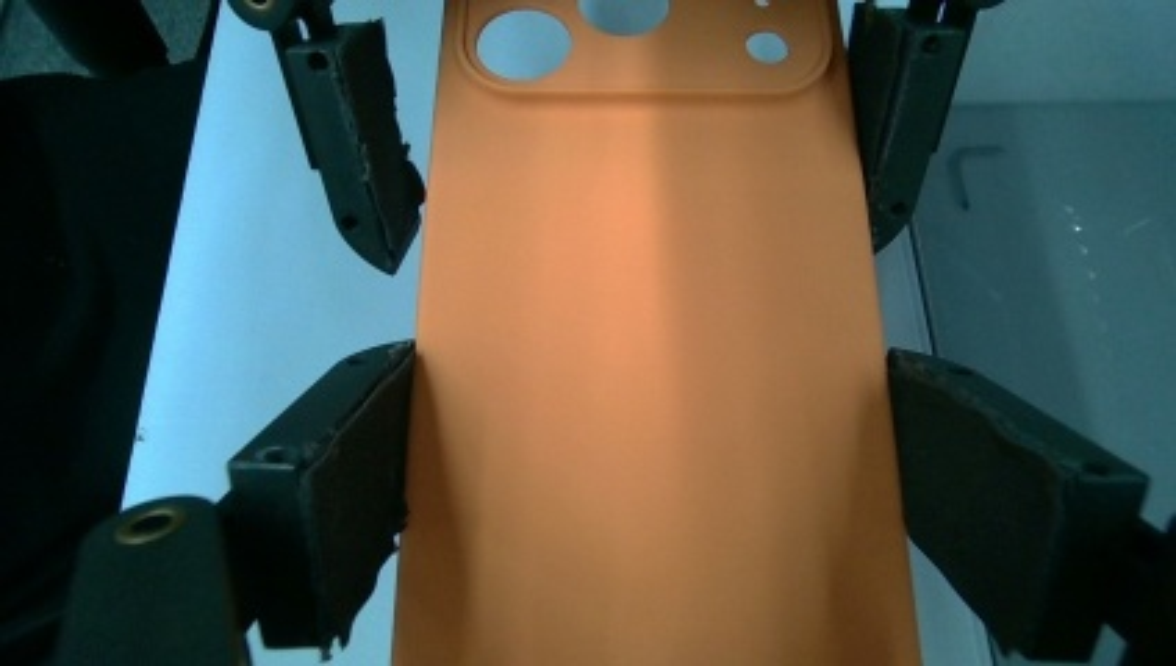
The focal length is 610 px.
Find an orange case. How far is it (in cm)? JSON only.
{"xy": [655, 520], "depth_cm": 7.7}
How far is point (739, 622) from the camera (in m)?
0.074
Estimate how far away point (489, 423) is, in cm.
8.0
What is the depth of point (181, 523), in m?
0.058
